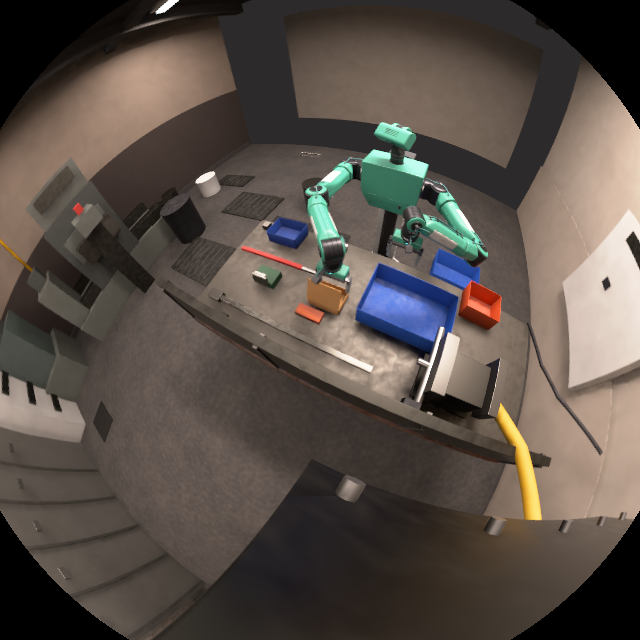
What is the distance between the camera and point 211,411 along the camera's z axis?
5.816 feet

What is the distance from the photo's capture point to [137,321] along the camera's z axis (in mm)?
2271

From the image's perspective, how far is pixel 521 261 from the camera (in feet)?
7.272

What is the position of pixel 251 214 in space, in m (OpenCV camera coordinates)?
(-0.961, -1.479, 2.811)

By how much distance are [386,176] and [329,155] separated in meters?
3.586

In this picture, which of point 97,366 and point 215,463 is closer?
point 215,463

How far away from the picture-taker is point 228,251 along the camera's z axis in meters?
2.533

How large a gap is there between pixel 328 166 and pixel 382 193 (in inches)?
120.27

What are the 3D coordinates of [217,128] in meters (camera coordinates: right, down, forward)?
(-2.203, -4.116, 3.216)

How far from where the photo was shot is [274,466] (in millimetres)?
1550

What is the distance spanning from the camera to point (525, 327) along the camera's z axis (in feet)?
3.289

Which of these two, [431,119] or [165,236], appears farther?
[431,119]

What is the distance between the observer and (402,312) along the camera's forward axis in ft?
3.651

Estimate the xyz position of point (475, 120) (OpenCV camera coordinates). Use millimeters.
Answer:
(3834, -4919, 2966)

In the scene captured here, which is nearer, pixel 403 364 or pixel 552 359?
pixel 403 364

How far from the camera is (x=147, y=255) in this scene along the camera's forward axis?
2.520 metres

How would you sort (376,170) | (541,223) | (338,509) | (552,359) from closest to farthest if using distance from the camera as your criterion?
(338,509), (376,170), (552,359), (541,223)

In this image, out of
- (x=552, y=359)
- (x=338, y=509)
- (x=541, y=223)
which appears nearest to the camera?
(x=338, y=509)

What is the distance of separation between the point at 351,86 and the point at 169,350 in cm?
727.9

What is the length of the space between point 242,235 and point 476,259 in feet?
8.796

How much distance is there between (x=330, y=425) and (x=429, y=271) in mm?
1856

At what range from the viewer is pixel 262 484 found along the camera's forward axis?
1.481 m

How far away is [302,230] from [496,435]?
1.605m
